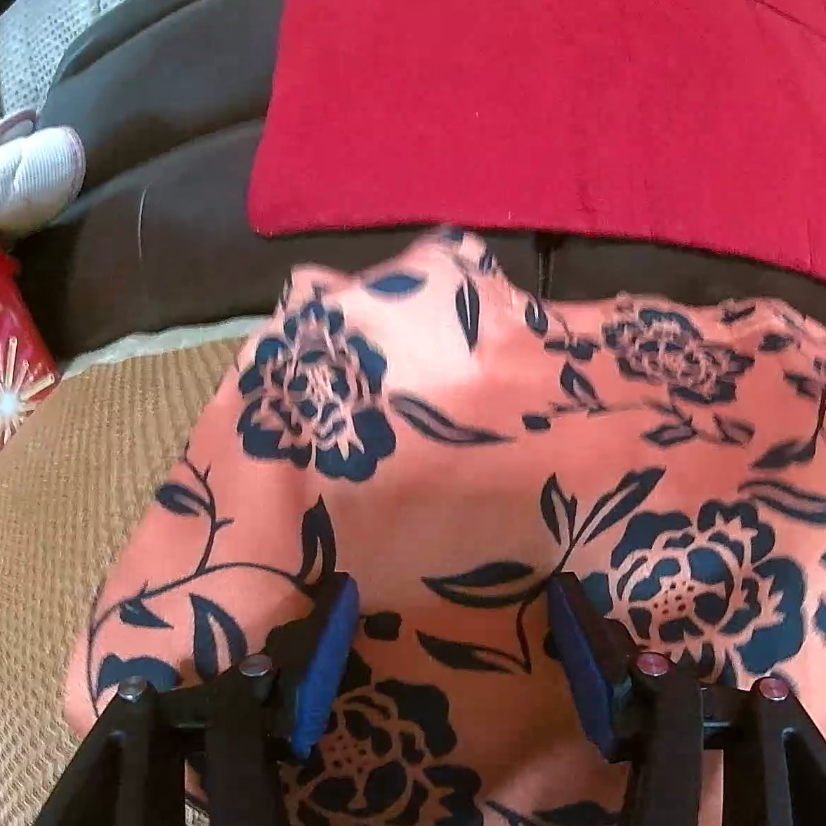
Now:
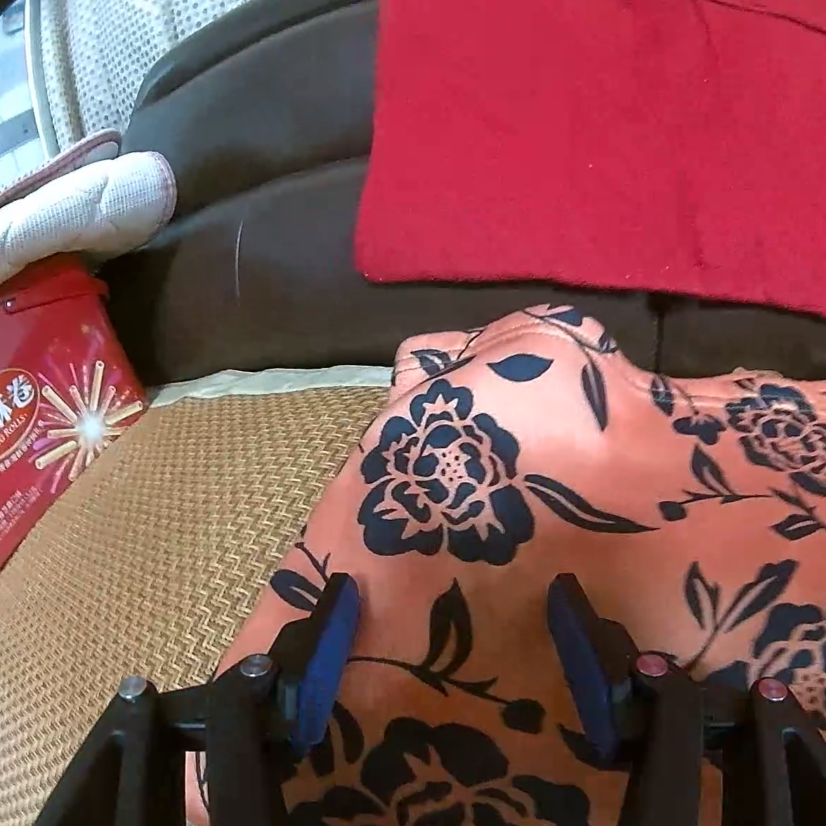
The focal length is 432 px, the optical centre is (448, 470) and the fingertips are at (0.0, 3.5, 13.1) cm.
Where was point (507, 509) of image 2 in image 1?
[368, 429]
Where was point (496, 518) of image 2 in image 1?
[358, 438]
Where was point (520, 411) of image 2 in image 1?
[391, 332]
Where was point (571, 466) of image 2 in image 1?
[437, 384]
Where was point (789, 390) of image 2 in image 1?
[674, 314]
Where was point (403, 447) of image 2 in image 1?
[278, 367]
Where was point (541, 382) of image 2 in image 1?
[414, 303]
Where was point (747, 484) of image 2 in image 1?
[618, 396]
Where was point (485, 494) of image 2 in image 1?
[349, 414]
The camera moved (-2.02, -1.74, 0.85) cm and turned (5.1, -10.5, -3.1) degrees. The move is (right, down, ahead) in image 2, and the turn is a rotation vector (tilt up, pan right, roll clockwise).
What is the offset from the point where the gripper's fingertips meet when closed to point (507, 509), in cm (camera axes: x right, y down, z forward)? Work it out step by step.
In image 1: (368, 429)
Lens distortion: small
Corrected for the turn = (368, 429) rotated by (-5.1, 10.5, 3.1) degrees = (450, 466)
Disparity in x = 450 - 507 = -57 px
Pixels from centre = 450 - 448 = 2 px
Depth = (focal length * move right - pixels from centre * move ahead) / disparity = (432 * (-2.02) - 2 * 0.85) / (-57) = (-872.64 - 1.7) / (-57) = -874.34 / (-57) = 15.3 cm
Right of the camera = (x - centre x) * depth / focal length = (507 - 448) * 15.3 / 432 = 2.1 cm
Down from the camera = (y - centre y) * depth / focal length = (509 - 470) * 15.3 / 432 = 1.4 cm
From the fingertips = (right, down, depth) - fingertips = (2.1, 1.4, 15.3) - (0.0, 3.5, 13.1) = (2.1, -2.1, 2.2) cm
Would the fingertips close on that exact spot? no
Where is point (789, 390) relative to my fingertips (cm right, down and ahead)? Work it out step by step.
In image 1: (674, 314)
Lens distortion: too large to triangulate
Depth by eye ~ 18.2 cm
Right of the camera ~ 19.0 cm
Down from the camera ~ -4.4 cm
From the fingertips = (right, down, depth) - fingertips = (19.0, -4.4, 18.2) - (0.0, 3.5, 13.1) = (19.0, -7.9, 5.1) cm
Would the fingertips close on that exact spot? no
